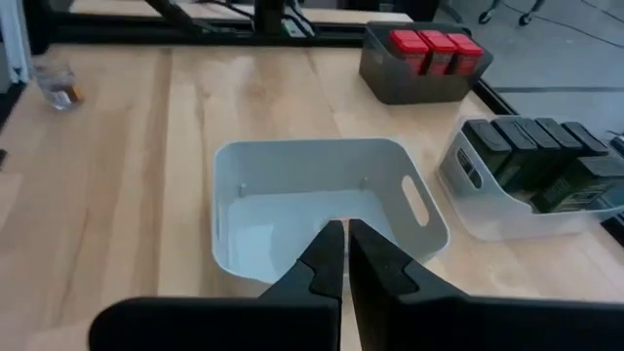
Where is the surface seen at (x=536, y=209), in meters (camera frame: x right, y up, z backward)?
(0.286, -0.042, -0.403)

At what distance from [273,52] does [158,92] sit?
22.7 centimetres

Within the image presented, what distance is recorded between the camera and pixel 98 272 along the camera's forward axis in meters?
0.28

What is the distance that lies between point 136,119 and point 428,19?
2.42 meters

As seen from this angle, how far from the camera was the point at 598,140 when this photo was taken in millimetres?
387

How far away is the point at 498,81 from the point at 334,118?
8.107 feet

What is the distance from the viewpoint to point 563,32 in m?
3.32

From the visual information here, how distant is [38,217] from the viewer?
1.006 ft

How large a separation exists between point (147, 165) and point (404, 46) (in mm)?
404

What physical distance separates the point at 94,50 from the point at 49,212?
33.1 centimetres

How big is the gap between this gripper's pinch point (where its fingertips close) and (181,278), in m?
0.24

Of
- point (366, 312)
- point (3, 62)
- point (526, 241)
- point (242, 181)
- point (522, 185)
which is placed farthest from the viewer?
point (3, 62)

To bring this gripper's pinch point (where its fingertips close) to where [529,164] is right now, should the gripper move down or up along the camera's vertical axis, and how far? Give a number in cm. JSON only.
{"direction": "up", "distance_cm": 3.3}

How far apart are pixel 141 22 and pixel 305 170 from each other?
464 millimetres

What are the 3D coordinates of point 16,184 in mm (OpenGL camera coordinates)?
(-313, -8, -327)

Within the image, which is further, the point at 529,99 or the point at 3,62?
the point at 529,99

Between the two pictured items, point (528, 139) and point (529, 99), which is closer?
point (528, 139)

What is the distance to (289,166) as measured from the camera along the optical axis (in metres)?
0.34

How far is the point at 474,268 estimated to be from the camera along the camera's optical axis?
34.1 centimetres

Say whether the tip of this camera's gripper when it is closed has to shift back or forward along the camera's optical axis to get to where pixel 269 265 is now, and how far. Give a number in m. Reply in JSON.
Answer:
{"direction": "forward", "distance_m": 0.200}

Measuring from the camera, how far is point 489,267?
0.34 m

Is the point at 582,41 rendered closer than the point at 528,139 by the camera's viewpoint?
No

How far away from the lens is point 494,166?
0.36 meters

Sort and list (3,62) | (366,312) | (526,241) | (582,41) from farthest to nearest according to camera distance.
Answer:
(582,41)
(3,62)
(526,241)
(366,312)

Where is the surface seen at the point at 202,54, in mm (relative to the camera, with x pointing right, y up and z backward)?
(-196, 214, -549)

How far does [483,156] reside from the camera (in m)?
0.35

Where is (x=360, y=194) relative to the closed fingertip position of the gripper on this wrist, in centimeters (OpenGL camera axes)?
(4.5, -0.3, -27.6)
